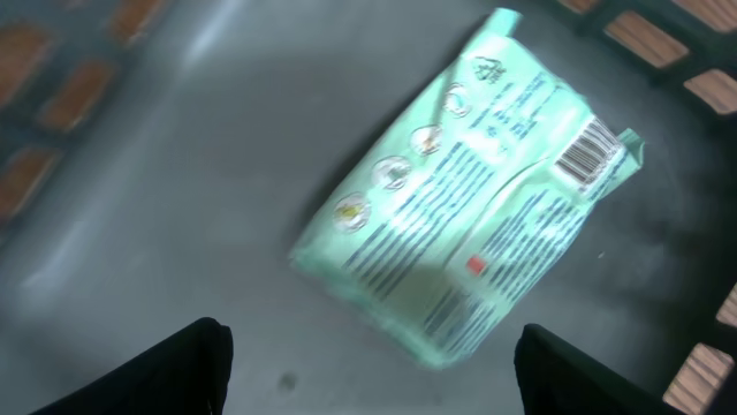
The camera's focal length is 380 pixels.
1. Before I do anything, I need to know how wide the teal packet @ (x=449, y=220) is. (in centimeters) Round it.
Approx. 7 centimeters
